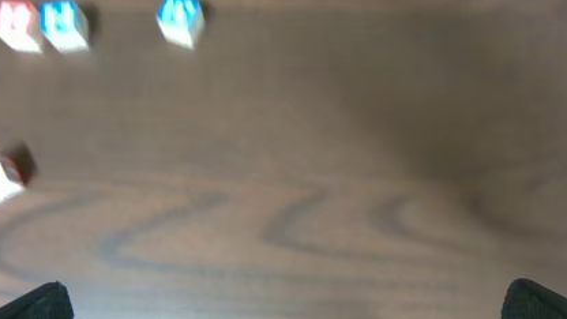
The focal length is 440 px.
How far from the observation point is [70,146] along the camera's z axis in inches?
15.23

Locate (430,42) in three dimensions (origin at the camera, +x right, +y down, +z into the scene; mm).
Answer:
(139, -111, 420)

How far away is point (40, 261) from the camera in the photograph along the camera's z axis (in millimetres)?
362

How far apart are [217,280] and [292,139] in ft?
0.443

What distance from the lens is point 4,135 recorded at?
1.274ft

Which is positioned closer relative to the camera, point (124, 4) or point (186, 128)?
point (186, 128)

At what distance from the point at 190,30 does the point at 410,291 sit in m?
0.292

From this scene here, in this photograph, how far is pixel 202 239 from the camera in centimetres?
36.9

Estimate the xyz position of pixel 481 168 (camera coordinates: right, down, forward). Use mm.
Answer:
(175, 8, 389)

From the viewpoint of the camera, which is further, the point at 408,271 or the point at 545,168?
the point at 545,168

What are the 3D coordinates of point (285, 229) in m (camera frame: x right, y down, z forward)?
(0.002, 0.059, 0.372)

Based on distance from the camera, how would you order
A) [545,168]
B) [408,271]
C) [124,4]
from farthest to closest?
[124,4], [545,168], [408,271]

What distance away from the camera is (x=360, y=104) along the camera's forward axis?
0.402 m

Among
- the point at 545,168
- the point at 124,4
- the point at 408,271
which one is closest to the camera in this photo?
the point at 408,271

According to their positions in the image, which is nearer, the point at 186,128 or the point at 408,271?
the point at 408,271

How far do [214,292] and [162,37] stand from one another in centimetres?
23.7

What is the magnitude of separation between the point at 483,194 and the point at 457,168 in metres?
0.031

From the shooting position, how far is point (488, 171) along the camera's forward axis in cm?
38.9

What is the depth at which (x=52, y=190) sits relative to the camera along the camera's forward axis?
37.7 cm

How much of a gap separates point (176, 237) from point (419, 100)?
0.811 feet

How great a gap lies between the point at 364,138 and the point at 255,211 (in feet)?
0.381

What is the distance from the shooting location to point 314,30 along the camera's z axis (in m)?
0.421

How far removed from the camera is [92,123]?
1.288 feet
